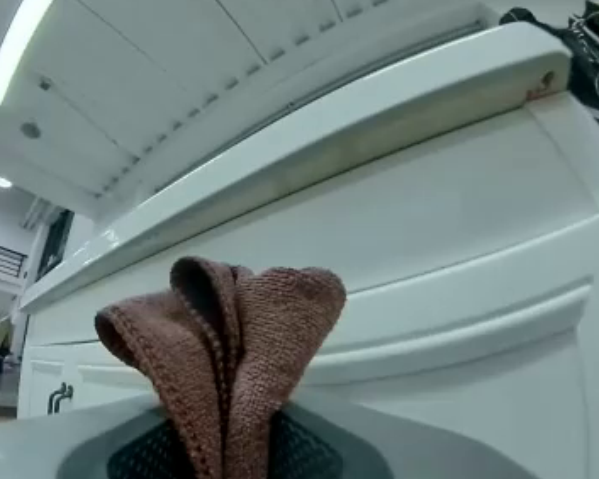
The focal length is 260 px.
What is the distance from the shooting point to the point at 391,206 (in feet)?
0.587

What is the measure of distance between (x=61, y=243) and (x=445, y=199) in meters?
5.406

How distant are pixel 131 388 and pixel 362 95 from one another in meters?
0.351

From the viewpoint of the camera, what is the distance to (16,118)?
1552mm

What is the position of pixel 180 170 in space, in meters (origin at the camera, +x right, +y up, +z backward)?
(-1.279, 0.784, -2.570)

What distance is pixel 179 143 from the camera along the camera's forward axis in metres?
2.327

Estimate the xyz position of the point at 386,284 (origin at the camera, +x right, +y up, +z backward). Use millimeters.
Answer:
(54, -27, -158)

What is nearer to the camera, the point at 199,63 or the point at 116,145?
the point at 199,63

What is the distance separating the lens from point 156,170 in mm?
2519

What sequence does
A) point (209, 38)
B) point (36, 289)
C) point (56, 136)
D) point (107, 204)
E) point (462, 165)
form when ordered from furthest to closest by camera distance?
point (107, 204) > point (56, 136) > point (209, 38) > point (36, 289) > point (462, 165)

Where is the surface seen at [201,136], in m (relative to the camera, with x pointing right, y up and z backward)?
(-0.922, 1.025, -2.288)

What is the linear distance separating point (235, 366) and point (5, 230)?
6329mm

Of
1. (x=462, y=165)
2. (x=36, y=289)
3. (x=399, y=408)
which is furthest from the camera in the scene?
(x=36, y=289)

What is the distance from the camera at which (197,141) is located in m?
2.328

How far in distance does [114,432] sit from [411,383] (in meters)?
0.144

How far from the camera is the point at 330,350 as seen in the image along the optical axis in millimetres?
148

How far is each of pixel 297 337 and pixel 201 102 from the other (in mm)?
2735

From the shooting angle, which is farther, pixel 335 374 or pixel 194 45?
pixel 194 45

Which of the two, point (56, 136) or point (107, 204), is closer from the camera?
point (56, 136)

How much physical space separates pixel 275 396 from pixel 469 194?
165 millimetres

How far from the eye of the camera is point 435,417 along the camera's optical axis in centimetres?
11.9

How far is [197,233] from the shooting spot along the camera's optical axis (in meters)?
0.246

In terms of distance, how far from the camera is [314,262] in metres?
0.185
